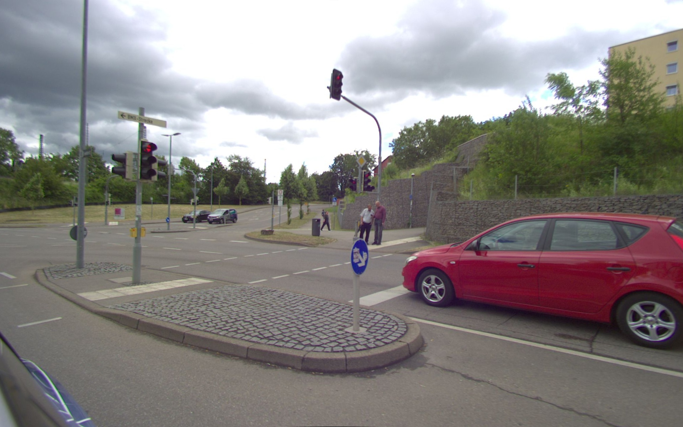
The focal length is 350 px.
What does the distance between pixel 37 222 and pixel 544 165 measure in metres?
52.1

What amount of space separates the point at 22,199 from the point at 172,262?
5954cm

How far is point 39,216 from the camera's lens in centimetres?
4758

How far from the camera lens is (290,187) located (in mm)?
37759

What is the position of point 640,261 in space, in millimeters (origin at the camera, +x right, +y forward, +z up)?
(3336, 3894, -518)

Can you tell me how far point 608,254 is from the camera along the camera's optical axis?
410 centimetres

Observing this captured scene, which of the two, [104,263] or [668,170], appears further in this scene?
[668,170]

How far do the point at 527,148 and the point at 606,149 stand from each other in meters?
2.59

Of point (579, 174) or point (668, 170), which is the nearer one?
point (668, 170)

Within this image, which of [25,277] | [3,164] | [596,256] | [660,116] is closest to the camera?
[596,256]

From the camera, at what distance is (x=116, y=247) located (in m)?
16.0

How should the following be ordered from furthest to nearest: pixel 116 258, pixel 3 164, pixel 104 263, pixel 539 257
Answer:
pixel 3 164, pixel 116 258, pixel 104 263, pixel 539 257

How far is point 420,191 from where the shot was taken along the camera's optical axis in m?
27.4

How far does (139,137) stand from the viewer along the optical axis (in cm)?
757

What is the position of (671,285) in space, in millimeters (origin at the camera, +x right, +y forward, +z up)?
(3470, 3679, -737)

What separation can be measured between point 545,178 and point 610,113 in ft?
10.0

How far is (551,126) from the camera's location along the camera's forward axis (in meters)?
14.2

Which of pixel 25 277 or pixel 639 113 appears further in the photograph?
pixel 639 113

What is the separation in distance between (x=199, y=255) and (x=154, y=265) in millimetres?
2320

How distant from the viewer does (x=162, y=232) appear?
2835 cm

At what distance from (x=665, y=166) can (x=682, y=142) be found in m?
1.53

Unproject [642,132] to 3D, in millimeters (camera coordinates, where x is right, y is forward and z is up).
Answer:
(10625, 12295, 2694)

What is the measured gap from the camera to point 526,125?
1430cm
